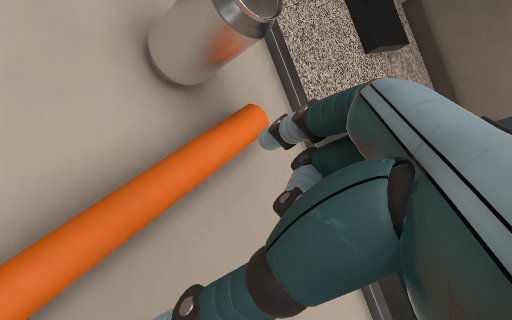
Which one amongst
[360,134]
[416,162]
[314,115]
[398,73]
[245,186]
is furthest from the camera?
[398,73]

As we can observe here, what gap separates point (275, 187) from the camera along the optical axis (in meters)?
0.38

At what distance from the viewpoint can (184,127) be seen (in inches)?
12.67

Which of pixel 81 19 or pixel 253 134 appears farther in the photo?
pixel 253 134

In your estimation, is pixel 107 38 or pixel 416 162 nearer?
pixel 416 162

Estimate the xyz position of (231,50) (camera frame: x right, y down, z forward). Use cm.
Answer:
(-1.8, -7.9, 27.4)

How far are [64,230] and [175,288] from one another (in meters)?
0.10

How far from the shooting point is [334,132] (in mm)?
141

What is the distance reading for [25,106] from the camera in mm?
245

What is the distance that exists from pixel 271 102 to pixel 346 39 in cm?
212.1

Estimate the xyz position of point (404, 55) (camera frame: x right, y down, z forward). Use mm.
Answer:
(1113, -784, 2868)

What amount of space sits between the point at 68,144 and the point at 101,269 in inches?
3.37

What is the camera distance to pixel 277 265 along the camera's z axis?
0.293 ft

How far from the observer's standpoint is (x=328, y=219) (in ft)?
0.27

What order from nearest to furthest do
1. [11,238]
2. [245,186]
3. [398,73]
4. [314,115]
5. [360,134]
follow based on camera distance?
[360,134] → [314,115] → [11,238] → [245,186] → [398,73]

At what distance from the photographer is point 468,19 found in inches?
111.88

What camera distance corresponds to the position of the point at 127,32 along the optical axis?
309mm

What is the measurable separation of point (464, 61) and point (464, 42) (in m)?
0.14

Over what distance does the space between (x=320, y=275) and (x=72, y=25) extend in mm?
275

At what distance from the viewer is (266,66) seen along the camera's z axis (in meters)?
0.41

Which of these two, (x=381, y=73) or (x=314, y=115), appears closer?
(x=314, y=115)

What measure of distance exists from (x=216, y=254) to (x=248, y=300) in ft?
0.72

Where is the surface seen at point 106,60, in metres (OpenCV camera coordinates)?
(-0.113, -0.076, 0.290)
